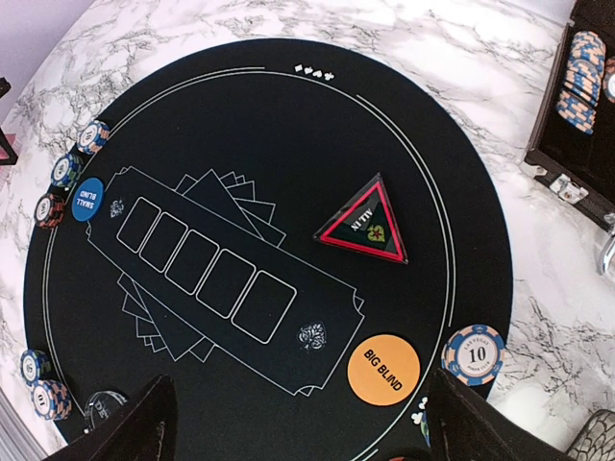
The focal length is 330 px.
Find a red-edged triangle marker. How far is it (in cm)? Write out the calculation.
Pixel: (363, 226)
Endpoints: (319, 242), (394, 217)
Span in pixels = sqrt((394 - 319)^2 + (242 - 217)^2) = 79 px
Real span: about 5.6 cm
Depth = focal length * real span / span in pixels = 330 * 5.6 / 79 = 23.4 cm
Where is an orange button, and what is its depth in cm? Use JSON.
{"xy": [382, 365], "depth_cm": 20.3}
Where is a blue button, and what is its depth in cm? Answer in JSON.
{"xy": [90, 192], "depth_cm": 29.9}
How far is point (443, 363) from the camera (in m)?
0.195
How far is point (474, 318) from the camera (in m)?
0.202
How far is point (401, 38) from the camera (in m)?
0.286
